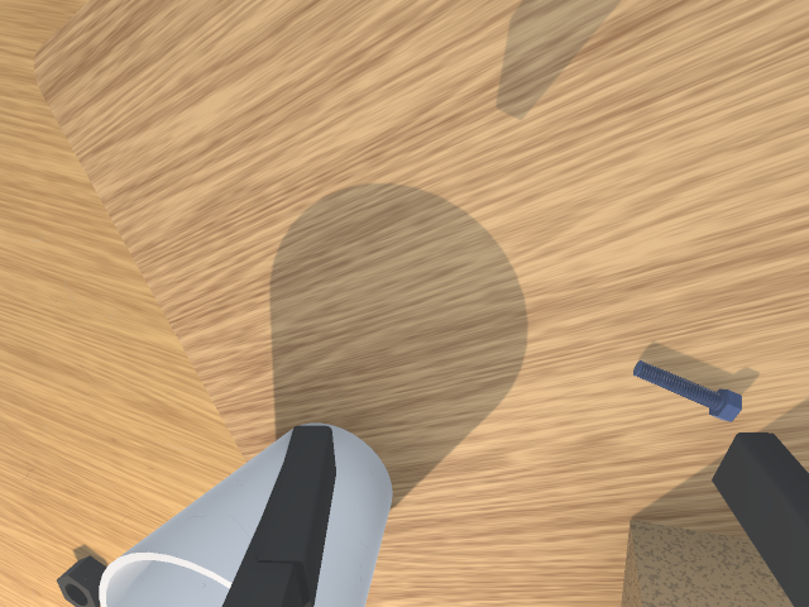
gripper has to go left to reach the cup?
Yes
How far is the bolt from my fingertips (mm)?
About 73 millimetres
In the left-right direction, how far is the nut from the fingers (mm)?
Left: 256 millimetres
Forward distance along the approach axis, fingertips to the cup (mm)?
About 8 millimetres
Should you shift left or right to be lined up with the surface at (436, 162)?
Left
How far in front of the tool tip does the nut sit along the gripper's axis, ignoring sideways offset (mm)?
About 91 millimetres
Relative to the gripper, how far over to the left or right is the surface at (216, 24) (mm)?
Left: 101 millimetres
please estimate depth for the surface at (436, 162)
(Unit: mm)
About 159 millimetres
